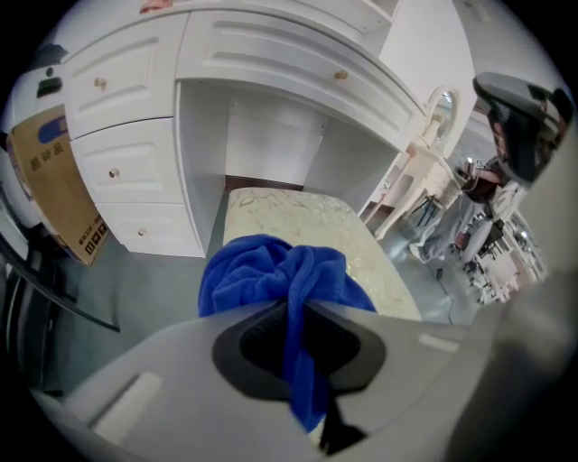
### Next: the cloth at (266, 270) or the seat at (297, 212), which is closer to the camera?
The cloth.

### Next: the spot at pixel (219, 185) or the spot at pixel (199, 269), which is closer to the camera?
The spot at pixel (199, 269).

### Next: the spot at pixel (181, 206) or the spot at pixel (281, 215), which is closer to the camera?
The spot at pixel (281, 215).

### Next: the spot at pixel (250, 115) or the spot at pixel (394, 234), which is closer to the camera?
The spot at pixel (250, 115).

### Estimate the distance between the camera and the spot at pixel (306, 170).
944 mm.

